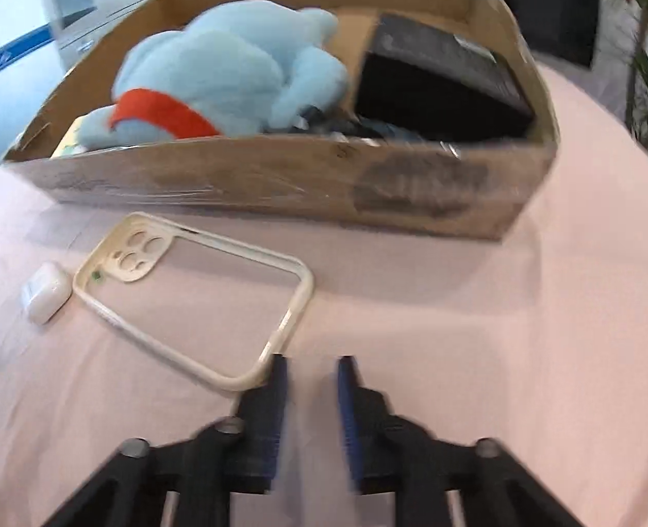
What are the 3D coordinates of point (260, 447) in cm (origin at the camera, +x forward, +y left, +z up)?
(7.6, 1.7, -5.0)

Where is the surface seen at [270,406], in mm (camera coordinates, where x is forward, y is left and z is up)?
(93, 17, -45)

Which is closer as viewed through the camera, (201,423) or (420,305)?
(201,423)

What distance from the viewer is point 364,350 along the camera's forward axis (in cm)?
15.0

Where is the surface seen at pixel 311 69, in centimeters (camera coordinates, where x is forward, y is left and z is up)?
(20.0, 0.7, 14.0)

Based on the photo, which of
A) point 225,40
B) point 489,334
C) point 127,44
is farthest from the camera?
point 127,44

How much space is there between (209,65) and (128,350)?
187 mm

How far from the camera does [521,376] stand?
0.13 metres

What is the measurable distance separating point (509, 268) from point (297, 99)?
0.17 m

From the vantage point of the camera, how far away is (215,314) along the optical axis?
165 mm

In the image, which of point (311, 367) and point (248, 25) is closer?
point (311, 367)

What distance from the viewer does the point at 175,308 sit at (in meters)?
0.17

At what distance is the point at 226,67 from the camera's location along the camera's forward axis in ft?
0.58

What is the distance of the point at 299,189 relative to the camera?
0.550 feet

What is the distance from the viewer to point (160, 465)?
66mm

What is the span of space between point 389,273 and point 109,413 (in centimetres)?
17.6

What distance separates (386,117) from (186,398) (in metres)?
0.20

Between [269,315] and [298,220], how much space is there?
0.227 ft

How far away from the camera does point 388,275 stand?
0.18 metres

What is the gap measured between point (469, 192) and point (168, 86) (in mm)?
191

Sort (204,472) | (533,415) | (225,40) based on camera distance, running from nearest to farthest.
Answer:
(204,472) → (533,415) → (225,40)

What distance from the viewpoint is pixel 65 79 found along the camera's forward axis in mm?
218

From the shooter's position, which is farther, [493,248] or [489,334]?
[493,248]
